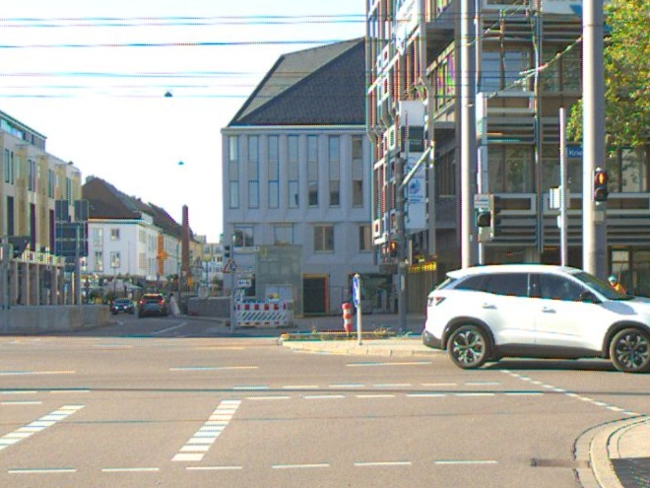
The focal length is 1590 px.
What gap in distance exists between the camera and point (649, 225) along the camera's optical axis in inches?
2636

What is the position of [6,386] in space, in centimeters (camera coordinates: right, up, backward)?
(-457, -195, -2307)

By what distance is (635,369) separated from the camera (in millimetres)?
25293

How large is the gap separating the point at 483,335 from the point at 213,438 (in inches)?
435

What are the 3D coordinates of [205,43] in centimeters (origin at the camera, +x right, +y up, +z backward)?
(-275, 441, -3711)

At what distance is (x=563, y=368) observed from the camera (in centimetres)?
2553

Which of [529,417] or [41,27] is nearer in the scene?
[529,417]

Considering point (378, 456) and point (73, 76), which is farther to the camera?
point (73, 76)

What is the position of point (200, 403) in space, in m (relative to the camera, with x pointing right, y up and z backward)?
(-1.54, -1.89, -19.84)

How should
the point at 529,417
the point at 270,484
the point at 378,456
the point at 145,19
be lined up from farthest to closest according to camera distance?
1. the point at 145,19
2. the point at 529,417
3. the point at 378,456
4. the point at 270,484

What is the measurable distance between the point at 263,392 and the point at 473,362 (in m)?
6.58

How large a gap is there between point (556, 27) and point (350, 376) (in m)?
43.3

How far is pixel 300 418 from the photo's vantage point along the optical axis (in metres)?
17.8

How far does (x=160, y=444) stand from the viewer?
14.9 metres

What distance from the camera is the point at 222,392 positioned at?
21258mm

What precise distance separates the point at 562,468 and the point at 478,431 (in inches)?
122

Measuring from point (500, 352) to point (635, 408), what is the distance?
23.7 feet

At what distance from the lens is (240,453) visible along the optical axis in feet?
45.9

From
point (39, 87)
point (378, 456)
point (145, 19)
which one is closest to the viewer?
point (378, 456)

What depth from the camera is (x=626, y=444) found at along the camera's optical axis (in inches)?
575

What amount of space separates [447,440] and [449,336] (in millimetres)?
11128

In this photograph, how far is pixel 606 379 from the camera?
925 inches

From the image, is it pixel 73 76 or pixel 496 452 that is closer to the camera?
pixel 496 452
